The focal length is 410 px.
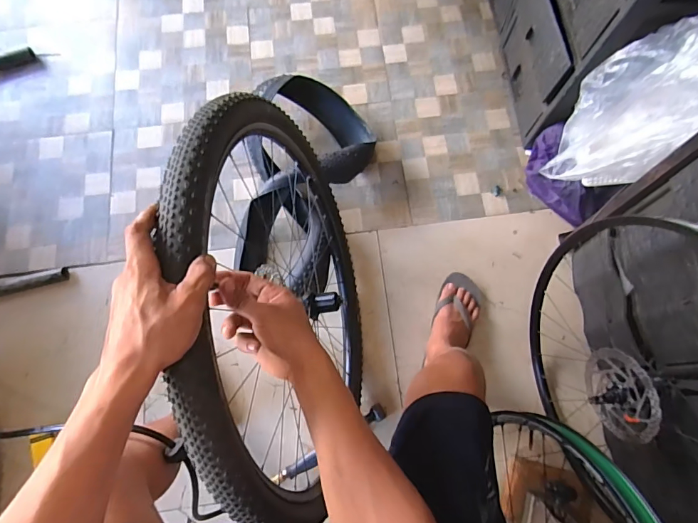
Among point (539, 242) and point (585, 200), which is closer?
point (585, 200)

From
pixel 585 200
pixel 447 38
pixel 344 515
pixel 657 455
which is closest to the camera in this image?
pixel 344 515

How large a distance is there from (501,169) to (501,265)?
0.278m

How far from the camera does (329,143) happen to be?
117.9 centimetres

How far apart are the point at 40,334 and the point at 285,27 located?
1.101 metres

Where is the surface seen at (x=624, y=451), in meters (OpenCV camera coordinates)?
(0.587, 0.404, 0.816)

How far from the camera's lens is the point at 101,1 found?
137.4 centimetres

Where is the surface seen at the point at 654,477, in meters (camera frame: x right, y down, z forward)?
(0.569, 0.401, 0.708)

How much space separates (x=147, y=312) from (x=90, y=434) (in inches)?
3.81

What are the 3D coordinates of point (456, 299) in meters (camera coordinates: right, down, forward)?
(0.268, 0.094, 0.997)

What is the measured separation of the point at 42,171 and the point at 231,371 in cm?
79.3

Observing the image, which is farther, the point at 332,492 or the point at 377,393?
the point at 377,393

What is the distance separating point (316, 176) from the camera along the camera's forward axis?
861 mm

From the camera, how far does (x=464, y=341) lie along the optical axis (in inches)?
37.93

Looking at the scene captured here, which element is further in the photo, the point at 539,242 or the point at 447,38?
the point at 447,38

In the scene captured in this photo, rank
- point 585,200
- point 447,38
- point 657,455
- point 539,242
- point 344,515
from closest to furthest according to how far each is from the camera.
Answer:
point 344,515
point 657,455
point 585,200
point 539,242
point 447,38

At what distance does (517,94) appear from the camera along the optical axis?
1.198m

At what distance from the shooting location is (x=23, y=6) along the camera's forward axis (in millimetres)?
1388

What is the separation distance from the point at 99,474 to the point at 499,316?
2.904 feet

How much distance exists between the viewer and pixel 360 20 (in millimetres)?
1315

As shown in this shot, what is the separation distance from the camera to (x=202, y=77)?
4.186 feet

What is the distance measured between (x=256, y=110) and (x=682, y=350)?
803mm

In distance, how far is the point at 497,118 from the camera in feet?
3.887
